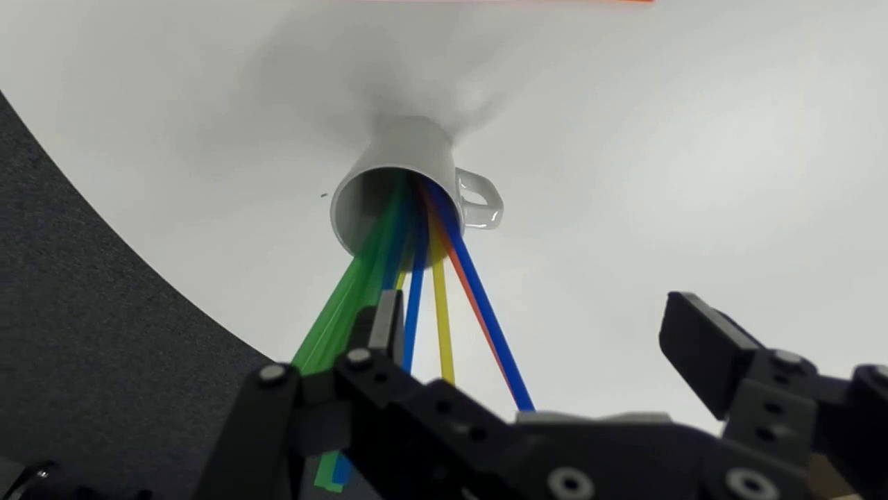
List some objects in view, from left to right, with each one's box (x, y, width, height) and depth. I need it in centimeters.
white mug: [330, 117, 174, 138], 32.2 cm
blue straw: [382, 195, 31, 95], 32.5 cm
blue straw: [425, 179, 110, 232], 30.4 cm
yellow straw: [428, 211, 27, 174], 33.0 cm

